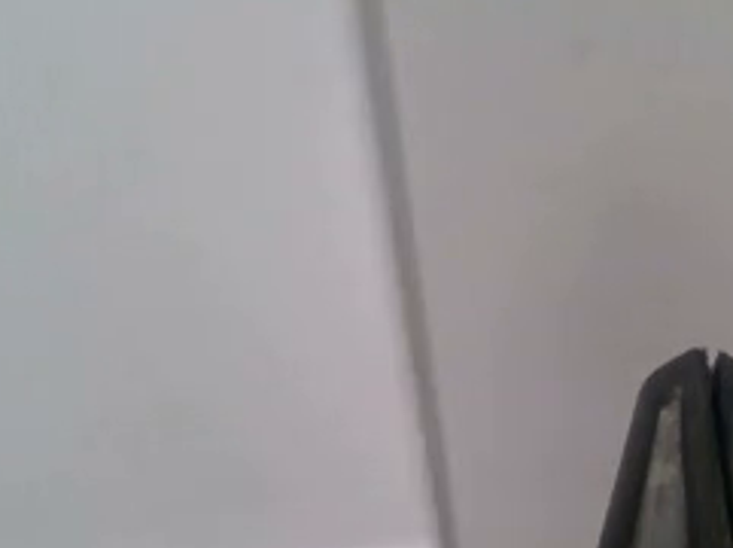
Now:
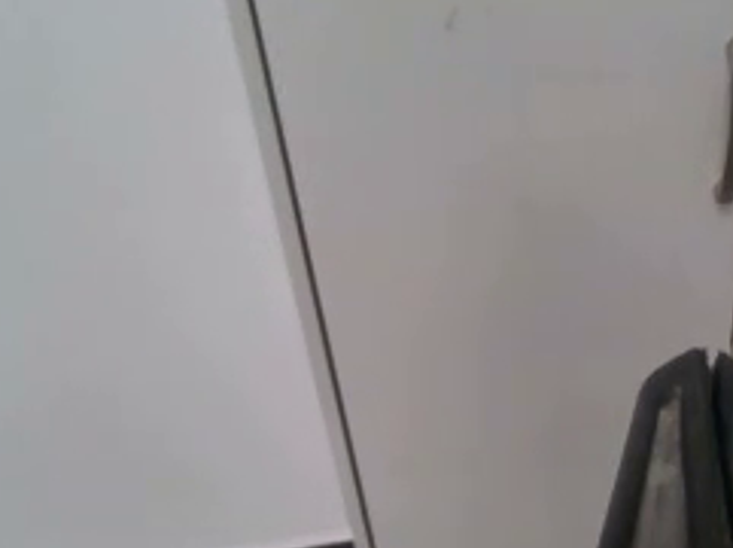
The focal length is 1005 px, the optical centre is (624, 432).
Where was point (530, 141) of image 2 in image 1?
[654, 176]
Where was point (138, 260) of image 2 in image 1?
[243, 265]
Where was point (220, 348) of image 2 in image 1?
[317, 357]
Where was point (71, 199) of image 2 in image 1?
[183, 203]
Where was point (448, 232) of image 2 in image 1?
[561, 266]
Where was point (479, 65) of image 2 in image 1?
[607, 96]
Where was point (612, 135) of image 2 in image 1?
out of view
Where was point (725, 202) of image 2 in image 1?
out of view
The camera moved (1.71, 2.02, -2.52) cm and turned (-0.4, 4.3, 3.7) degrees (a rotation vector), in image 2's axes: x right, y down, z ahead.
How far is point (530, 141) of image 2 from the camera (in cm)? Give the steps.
Match in image 1: (654, 176)
Lens distortion: small
Corrected for the turn = (654, 176) rotated by (0.4, -4.3, -3.7) degrees = (562, 169)
Parallax in x = 562 − 530 = 32 px
Pixels from centre = 562 − 624 = -62 px
Depth = (focal length × move right − pixels from centre × move ahead) / parallax = (1005 × 1.71 − (-62) × (-2.52)) / 32 = (1718.55 − 156.24) / 32 = 1562.31 / 32 = 48.8 cm
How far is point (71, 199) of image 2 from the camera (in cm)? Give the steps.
Match in image 1: (183, 203)
Lens distortion: small
Corrected for the turn = (183, 203) rotated by (0.4, -4.3, -3.7) degrees = (74, 219)
Parallax in y = 219 − 199 = 20 px
Pixels from centre = 219 − 432 = -213 px
Depth = (focal length × move down − pixels from centre × move ahead) / parallax = (1005 × 2.02 − (-213) × (-2.52)) / 20 = (2030.1 − 536.76) / 20 = 1493.34 / 20 = 74.7 cm
